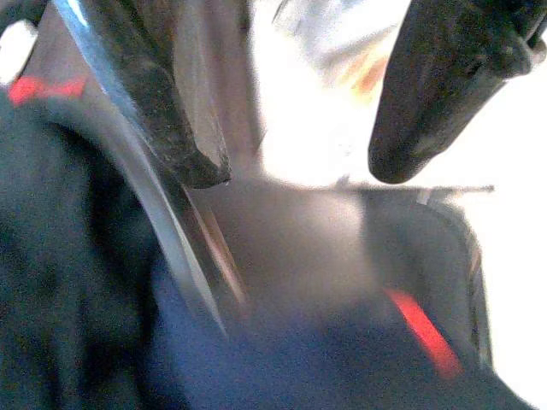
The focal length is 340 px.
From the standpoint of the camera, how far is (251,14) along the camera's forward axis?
36.95 inches

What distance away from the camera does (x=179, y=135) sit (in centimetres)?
7.0

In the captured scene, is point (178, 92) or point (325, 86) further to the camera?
point (325, 86)

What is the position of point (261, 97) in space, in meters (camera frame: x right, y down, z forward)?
(-0.035, -0.297, 0.913)

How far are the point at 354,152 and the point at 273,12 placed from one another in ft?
1.450

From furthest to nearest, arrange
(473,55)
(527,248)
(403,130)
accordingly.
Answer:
1. (527,248)
2. (403,130)
3. (473,55)

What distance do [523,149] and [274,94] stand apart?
0.563m

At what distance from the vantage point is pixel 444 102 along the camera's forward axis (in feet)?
0.212

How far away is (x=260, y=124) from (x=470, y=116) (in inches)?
34.40

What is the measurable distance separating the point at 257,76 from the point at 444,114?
92.2 cm

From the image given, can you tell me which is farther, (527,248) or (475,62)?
(527,248)

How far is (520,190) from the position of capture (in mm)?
600

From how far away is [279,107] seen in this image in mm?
883

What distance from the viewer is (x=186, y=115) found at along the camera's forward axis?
6.8cm

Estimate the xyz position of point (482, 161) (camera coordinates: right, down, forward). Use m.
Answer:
(0.387, -0.089, 0.630)

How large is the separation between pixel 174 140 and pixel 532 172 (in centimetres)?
70.7

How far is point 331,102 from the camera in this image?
808 millimetres

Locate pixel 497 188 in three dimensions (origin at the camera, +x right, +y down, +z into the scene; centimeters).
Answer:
(40.6, -3.7, 61.7)

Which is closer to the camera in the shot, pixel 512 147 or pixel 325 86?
pixel 512 147

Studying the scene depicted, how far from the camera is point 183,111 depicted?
0.216ft

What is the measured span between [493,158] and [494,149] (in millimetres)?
16

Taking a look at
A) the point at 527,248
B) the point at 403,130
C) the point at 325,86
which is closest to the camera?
the point at 403,130

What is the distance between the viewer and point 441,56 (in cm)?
6.1
